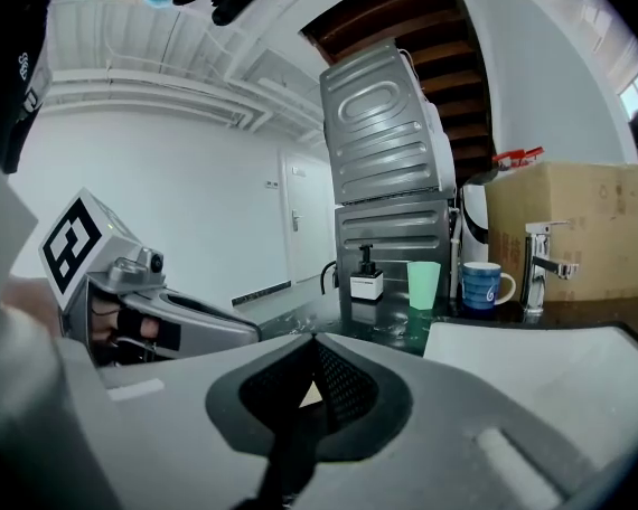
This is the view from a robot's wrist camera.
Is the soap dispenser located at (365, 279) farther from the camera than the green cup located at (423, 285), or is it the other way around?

The soap dispenser.

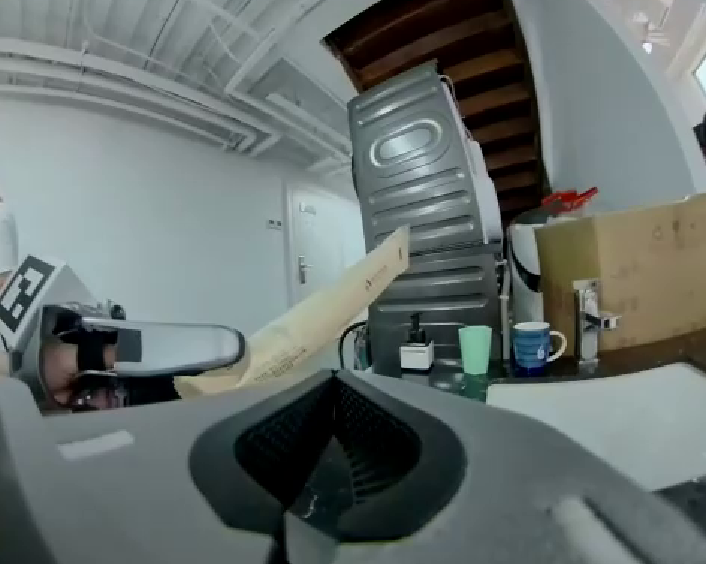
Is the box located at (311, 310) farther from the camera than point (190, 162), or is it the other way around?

Point (190, 162).

